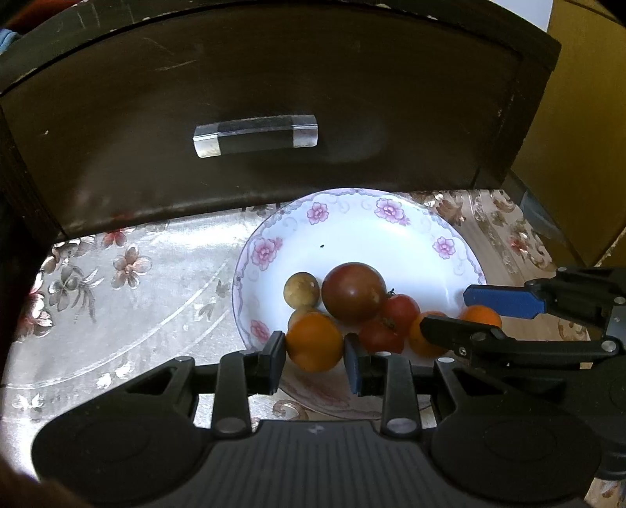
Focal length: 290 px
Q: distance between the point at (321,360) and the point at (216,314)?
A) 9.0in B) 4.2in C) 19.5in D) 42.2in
B
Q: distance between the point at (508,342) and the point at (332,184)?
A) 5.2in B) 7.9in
B
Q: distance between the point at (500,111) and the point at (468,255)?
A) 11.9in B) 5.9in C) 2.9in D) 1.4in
B
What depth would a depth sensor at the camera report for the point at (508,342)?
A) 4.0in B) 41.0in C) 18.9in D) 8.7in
A
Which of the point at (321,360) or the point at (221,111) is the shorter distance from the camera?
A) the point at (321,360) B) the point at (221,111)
A
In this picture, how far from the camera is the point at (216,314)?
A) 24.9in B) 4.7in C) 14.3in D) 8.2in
D
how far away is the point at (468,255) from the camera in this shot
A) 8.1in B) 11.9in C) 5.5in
A
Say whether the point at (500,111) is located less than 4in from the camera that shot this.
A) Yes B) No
B
